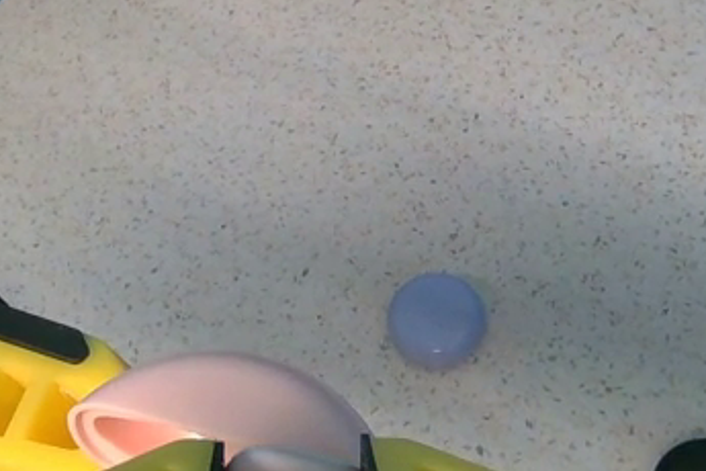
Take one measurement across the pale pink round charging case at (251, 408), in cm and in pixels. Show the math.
Physical size ≈ 3.9 cm
Edge pixels: (70, 412), (350, 407)
Size in the image = sqrt((350 - 70)^2 + (412 - 407)^2) = 280 px
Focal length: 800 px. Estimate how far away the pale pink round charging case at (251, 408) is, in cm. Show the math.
Depth = focal length * physical size / size in the image = 800 * 3.9 / 280 = 11.1 cm
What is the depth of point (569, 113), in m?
0.470
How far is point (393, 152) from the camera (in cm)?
48.9
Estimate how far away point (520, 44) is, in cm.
51.0
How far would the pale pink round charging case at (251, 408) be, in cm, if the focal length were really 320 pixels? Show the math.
Depth = focal length * physical size / size in the image = 320 * 3.9 / 280 = 4.5 cm
